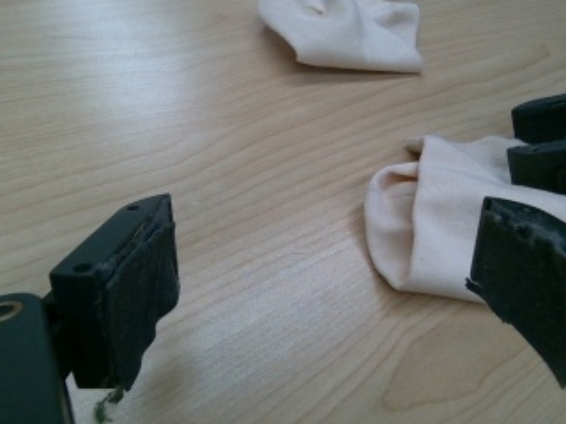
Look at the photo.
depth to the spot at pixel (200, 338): 120 millimetres
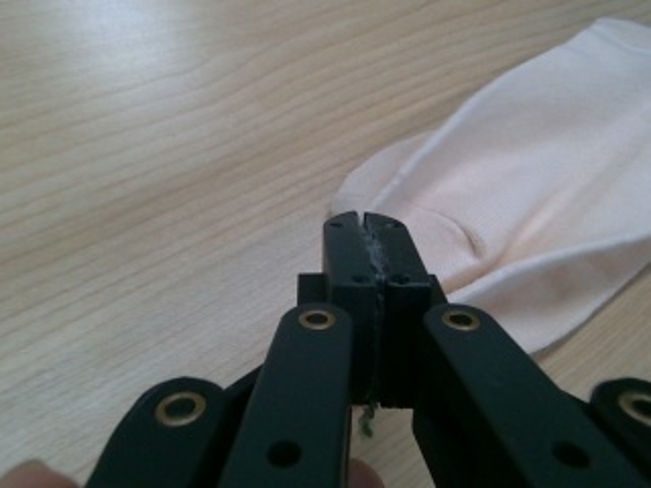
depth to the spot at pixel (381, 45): 194 millimetres
